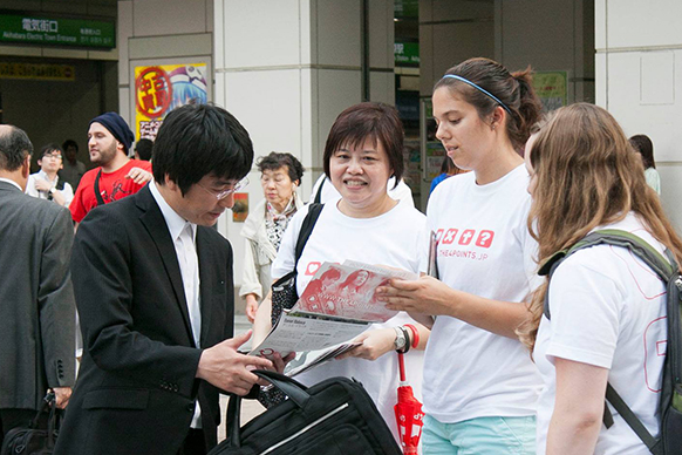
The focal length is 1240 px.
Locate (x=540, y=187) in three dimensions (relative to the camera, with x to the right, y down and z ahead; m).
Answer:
(0.47, -0.09, 2.89)

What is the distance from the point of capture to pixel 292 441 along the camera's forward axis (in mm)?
3138

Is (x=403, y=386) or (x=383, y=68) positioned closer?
(x=403, y=386)

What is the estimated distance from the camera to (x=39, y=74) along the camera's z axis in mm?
27426

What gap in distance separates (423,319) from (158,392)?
0.94 metres

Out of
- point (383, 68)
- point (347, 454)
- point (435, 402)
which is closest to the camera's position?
point (347, 454)

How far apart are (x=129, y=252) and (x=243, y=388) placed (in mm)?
472

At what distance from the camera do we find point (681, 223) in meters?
11.8

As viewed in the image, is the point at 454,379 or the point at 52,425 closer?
the point at 454,379

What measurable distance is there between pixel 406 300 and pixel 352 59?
11.1 metres

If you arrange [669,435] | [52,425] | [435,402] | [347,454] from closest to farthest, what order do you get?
1. [669,435]
2. [347,454]
3. [435,402]
4. [52,425]

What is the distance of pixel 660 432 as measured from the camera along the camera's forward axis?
2670mm

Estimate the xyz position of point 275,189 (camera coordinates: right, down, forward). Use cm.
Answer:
(-48, -28, 912)

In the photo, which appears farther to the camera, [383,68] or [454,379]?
[383,68]

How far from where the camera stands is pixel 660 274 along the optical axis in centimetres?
270

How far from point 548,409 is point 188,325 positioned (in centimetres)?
105

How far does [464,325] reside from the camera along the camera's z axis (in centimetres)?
367

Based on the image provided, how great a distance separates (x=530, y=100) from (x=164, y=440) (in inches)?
61.6

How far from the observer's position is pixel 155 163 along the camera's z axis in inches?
132

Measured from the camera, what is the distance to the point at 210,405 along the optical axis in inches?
134

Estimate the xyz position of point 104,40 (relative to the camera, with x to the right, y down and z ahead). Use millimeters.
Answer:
(-4490, -3554, 23688)

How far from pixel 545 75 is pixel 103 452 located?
47.7ft

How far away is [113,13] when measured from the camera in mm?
24199
